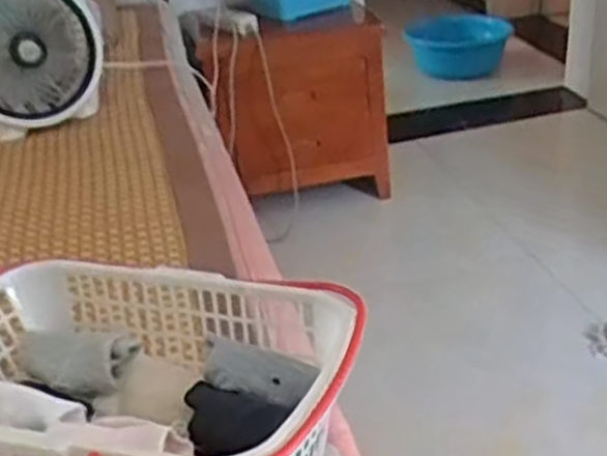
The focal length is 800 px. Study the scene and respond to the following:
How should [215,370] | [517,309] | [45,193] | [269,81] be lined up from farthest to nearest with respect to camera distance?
[269,81] > [517,309] > [45,193] > [215,370]

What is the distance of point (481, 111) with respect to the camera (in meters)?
2.513

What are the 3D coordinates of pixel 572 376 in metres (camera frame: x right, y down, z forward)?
(0.506, 0.279, 1.437)

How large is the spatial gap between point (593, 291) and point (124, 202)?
1.093m

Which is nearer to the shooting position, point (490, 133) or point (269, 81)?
point (269, 81)

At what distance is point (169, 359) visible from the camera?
614 millimetres

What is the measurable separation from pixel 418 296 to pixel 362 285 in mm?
145

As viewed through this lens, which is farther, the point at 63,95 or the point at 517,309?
the point at 517,309

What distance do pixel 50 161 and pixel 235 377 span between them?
689 mm

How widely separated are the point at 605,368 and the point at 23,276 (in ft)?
3.789

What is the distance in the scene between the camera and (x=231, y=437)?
1.737 feet

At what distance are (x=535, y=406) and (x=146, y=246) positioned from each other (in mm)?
807

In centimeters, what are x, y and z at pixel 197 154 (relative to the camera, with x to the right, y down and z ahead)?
(-13.9, -9.4, 111.9)

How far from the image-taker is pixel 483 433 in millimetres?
1303

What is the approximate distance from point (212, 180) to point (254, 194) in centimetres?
109.9

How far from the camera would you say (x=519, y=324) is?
160.1 cm

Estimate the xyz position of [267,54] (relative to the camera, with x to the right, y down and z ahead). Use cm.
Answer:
(-8.0, -42.2, 206.5)

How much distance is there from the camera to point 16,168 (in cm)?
114.7

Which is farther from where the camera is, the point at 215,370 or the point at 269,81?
the point at 269,81

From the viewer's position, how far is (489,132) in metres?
2.394

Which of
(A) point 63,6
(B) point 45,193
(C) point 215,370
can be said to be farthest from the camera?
(A) point 63,6

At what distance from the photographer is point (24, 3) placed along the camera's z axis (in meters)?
1.270

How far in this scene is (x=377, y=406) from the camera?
4.608 ft
